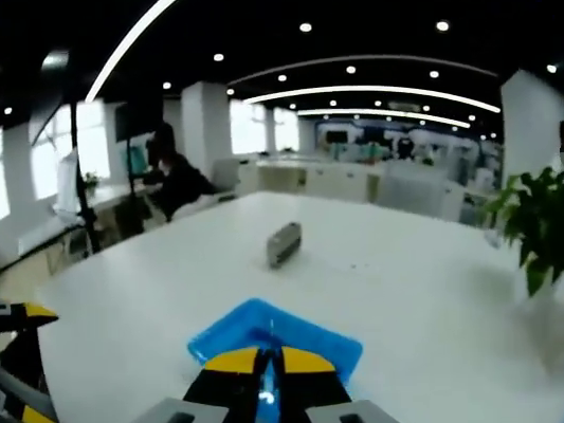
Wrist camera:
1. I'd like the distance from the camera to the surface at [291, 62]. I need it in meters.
3.02m
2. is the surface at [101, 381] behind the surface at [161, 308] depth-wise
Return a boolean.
false
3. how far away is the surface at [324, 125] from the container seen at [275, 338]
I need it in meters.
5.52m
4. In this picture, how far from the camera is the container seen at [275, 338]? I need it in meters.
0.28m
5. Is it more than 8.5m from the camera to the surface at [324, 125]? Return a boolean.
false
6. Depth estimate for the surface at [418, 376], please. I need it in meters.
0.19m
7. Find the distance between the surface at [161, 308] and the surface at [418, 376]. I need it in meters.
0.43m
